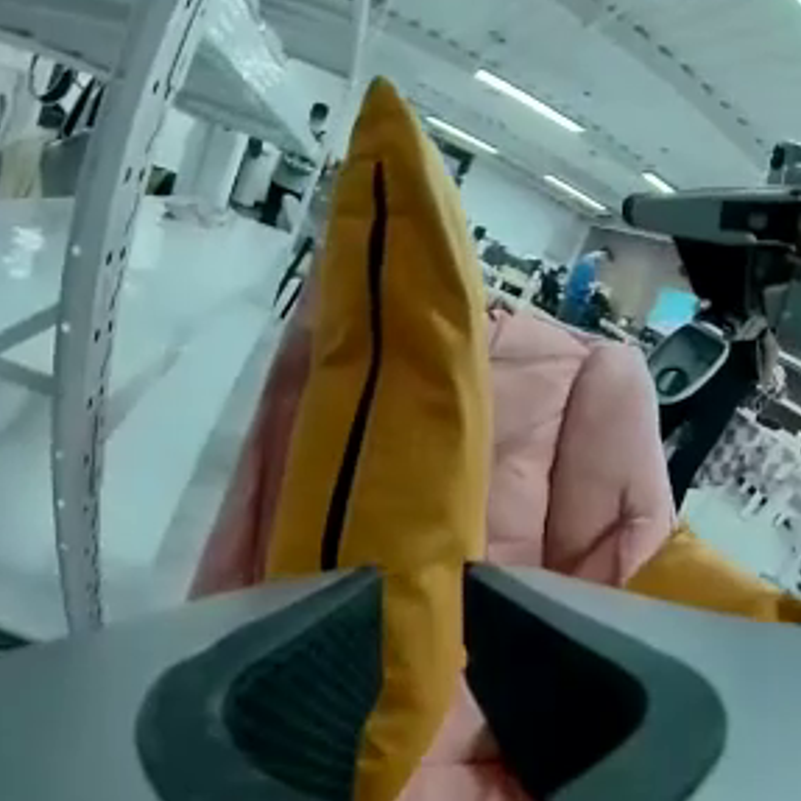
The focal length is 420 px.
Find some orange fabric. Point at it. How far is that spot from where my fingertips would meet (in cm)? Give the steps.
Where the fingertips would meet: at (450, 552), depth ≈ 11.0 cm
Orange fabric: at (386, 470), depth ≈ 23.7 cm
Forward = object depth - fingertip depth = 23.7 - 11.0 = 12.7 cm
Right of the fingertips ≈ -2.8 cm
Down from the fingertips ≈ 1.1 cm
Distance = √(forward² + right² + down²) = √(12.7² + (-2.8)² + 1.1²) = 13.1 cm
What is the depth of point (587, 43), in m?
2.833
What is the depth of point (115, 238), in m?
0.254
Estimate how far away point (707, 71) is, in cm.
238.6
